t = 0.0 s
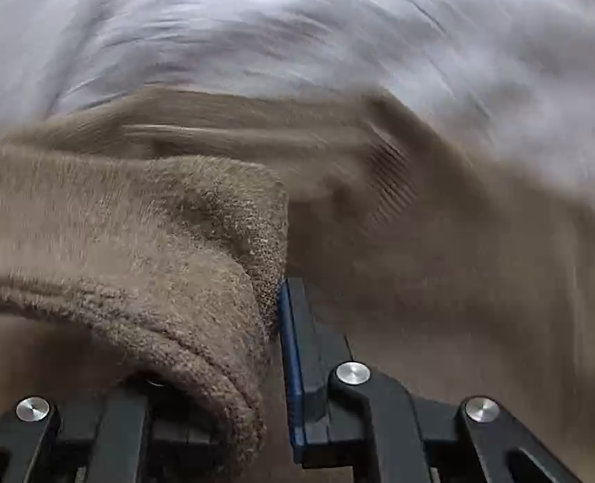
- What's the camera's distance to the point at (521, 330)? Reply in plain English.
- I'd estimate 180 millimetres.
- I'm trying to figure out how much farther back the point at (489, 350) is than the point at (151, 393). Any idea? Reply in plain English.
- The gap is 103 millimetres.
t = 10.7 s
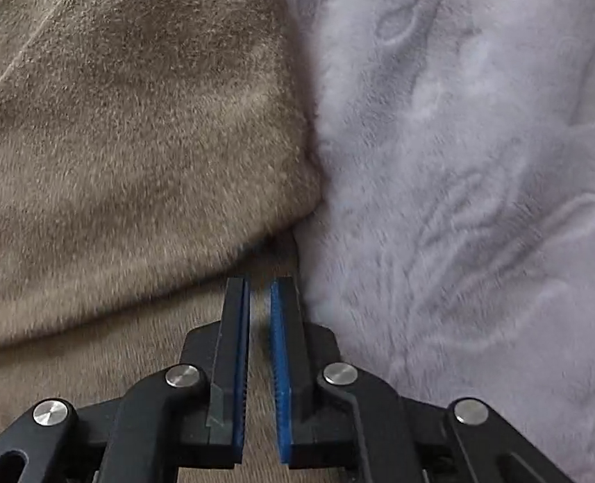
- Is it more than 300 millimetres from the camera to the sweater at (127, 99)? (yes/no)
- No.
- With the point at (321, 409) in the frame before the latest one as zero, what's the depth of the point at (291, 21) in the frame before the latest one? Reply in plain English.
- 154 millimetres.
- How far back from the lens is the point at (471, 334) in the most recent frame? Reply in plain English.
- About 115 millimetres from the camera.
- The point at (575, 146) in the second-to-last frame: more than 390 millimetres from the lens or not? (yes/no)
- No.
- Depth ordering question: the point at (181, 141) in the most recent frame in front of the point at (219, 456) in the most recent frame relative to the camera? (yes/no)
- No.
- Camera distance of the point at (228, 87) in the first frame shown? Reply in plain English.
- Depth: 222 millimetres.
